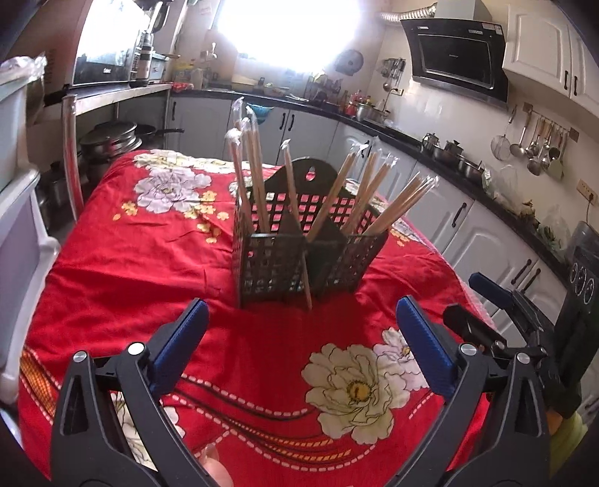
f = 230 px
closer one? the spot at 495,239 / the spot at 165,194
spot at 165,194
What depth would a depth sensor at the camera report for the spot at 344,211? [centimeters] Number only.
32.1
depth check: the spot at 186,209 vs the spot at 428,341, which is farther
spot at 186,209
What is the distance between the camera and the spot at 136,191? [centimeters] Number only.
37.0
Give the 3D distance separating the spot at 420,100 and the spot at 495,239. [centimeters] Number only.
140.7
